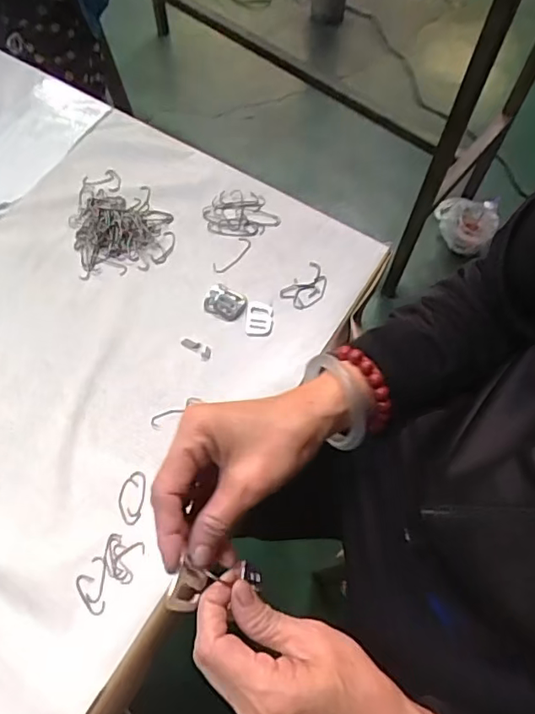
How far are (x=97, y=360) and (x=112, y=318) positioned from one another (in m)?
0.047

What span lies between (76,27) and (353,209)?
0.882 metres

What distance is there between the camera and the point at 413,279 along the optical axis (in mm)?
1568

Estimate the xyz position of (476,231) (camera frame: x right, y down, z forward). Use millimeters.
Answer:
(567, -340, 1492)

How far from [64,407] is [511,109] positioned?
4.512 ft

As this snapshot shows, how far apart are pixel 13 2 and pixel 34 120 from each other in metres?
0.390

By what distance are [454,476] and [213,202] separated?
38.7 centimetres

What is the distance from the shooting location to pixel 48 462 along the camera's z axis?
1.573 feet

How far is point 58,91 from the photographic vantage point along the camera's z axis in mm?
653

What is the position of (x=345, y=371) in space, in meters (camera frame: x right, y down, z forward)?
(0.049, 0.009, 0.348)

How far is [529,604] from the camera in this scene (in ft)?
0.910

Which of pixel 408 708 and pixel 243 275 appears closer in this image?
pixel 408 708

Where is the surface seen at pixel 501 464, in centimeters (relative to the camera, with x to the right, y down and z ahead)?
(13.4, 6.1, 31.4)

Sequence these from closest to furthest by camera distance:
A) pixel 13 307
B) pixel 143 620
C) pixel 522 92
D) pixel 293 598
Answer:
1. pixel 143 620
2. pixel 13 307
3. pixel 293 598
4. pixel 522 92

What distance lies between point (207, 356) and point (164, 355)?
40mm

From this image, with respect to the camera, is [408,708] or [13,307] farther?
[13,307]

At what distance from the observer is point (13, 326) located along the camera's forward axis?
0.533m

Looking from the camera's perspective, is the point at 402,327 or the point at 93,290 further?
the point at 93,290

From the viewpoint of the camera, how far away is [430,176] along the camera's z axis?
114.8 cm

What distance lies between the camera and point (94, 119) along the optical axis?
0.634 metres

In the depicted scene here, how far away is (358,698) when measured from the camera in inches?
10.92

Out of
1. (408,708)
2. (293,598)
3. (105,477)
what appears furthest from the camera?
(293,598)

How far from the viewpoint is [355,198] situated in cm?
156.5
